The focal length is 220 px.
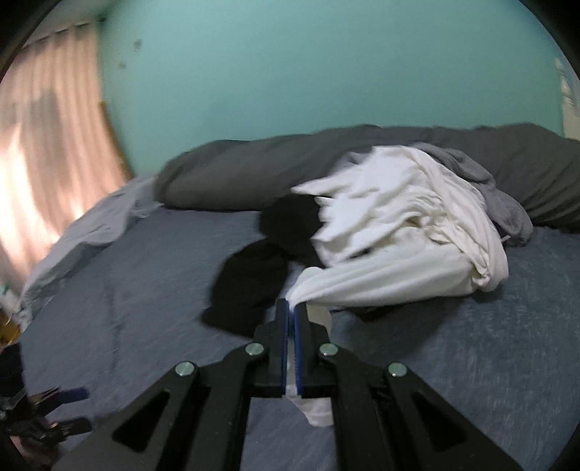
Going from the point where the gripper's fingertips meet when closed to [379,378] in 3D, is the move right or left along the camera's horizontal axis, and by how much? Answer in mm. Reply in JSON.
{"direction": "right", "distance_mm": 32}

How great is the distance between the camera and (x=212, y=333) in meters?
0.316

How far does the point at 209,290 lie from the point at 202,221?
36.2 centimetres

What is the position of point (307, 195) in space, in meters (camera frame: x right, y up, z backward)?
(0.036, 0.106, -0.432)

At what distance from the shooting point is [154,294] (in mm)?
427

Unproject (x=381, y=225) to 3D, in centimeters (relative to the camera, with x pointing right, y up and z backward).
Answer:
(13.0, 3.3, -29.9)

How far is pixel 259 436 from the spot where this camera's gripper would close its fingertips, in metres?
0.179

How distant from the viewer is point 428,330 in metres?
0.239

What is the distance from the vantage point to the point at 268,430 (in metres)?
0.184

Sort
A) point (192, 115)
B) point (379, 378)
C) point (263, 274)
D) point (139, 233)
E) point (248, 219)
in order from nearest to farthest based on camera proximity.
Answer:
point (379, 378)
point (263, 274)
point (248, 219)
point (139, 233)
point (192, 115)

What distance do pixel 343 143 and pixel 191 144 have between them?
918 millimetres

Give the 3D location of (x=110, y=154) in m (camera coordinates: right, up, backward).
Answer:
(-1.459, 0.771, -1.253)

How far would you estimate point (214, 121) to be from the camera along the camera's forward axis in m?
0.922

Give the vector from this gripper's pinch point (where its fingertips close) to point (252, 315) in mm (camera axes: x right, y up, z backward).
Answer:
(-57, -61, -187)

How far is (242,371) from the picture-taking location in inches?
2.75

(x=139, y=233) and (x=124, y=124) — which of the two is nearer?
(x=139, y=233)

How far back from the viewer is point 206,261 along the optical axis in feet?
1.617

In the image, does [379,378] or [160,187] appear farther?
[160,187]

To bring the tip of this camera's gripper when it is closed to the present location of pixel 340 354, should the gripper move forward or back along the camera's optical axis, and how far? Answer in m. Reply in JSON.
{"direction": "back", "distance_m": 0.052}

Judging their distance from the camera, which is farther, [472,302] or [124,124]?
[124,124]

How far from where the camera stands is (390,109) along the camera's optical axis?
610mm

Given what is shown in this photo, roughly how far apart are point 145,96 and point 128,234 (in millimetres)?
957

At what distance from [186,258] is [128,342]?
0.862 feet

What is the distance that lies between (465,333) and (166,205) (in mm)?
1117

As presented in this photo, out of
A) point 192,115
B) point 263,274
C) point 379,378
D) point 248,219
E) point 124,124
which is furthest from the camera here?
point 124,124

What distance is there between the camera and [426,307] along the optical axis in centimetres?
27.0

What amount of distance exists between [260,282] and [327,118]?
26.99 inches
